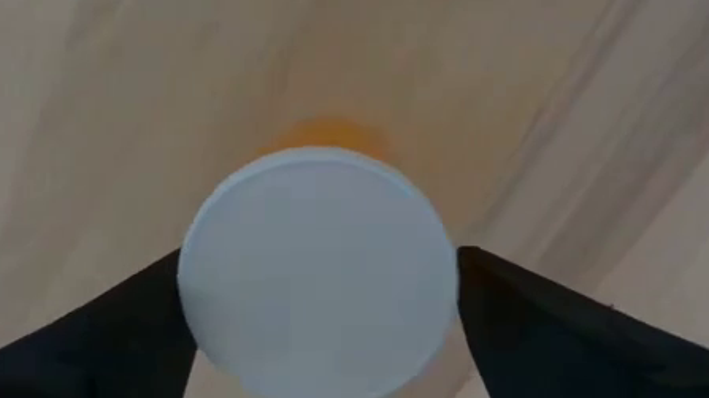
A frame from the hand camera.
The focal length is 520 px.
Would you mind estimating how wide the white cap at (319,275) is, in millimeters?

45 millimeters.

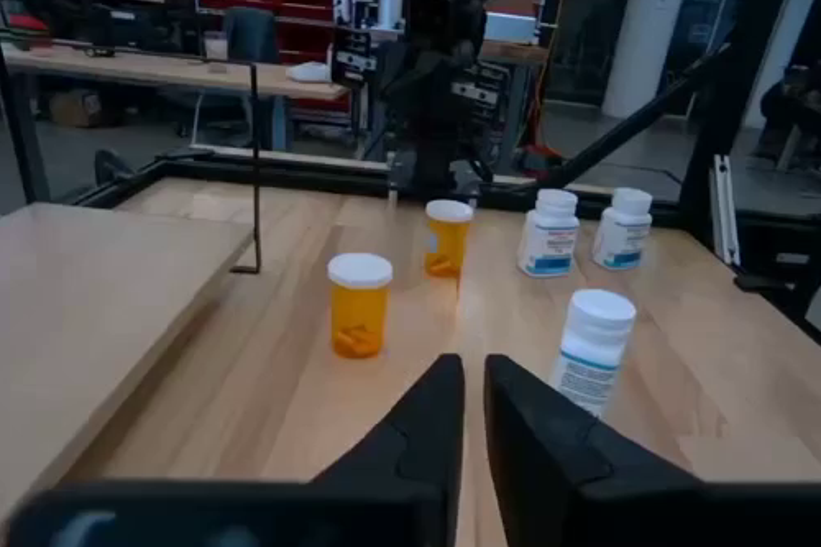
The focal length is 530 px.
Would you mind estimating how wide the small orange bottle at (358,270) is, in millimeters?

38 millimeters.

